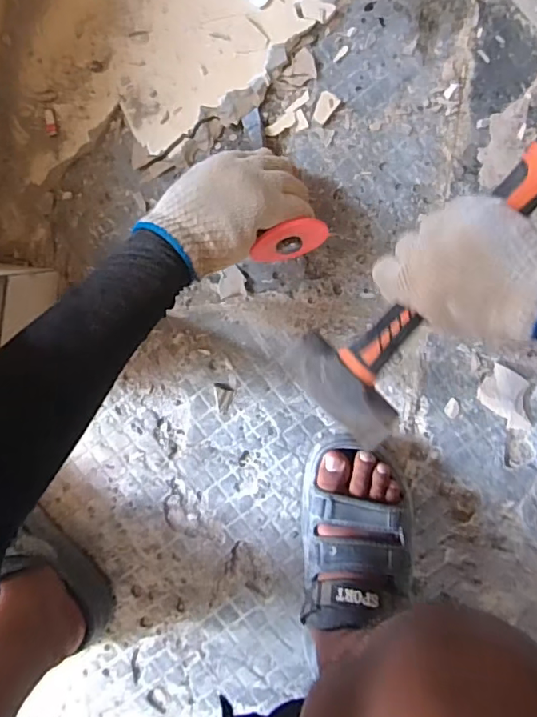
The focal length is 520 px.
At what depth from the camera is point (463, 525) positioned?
1.956 feet

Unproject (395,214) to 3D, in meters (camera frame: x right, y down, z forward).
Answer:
(0.136, -0.155, 0.532)

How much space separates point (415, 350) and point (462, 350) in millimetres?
49

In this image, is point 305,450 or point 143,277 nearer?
point 143,277

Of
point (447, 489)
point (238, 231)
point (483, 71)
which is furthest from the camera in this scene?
point (447, 489)

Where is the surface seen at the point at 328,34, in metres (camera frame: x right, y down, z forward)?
(0.063, -0.342, 0.494)

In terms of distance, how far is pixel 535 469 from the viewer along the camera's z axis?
58.1 centimetres

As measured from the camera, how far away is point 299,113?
20.19 inches

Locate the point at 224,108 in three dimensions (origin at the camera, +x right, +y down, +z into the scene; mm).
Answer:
(-46, -263, 506)

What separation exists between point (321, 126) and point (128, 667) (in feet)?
2.068

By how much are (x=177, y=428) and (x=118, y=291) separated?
0.260m

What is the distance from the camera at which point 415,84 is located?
1.645 feet

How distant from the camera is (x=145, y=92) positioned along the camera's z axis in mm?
506

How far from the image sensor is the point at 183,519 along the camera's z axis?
2.022 ft

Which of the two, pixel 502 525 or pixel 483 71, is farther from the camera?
pixel 502 525

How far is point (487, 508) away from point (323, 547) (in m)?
0.190

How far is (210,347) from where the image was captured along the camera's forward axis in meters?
0.570

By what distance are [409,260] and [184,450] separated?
34.1 cm

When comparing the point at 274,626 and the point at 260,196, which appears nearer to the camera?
the point at 260,196

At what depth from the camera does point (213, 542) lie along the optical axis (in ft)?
2.029

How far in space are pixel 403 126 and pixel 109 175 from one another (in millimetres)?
320

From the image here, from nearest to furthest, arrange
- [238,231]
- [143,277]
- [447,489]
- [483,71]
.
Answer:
[143,277], [238,231], [483,71], [447,489]

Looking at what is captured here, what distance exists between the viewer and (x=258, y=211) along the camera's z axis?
1.366 ft
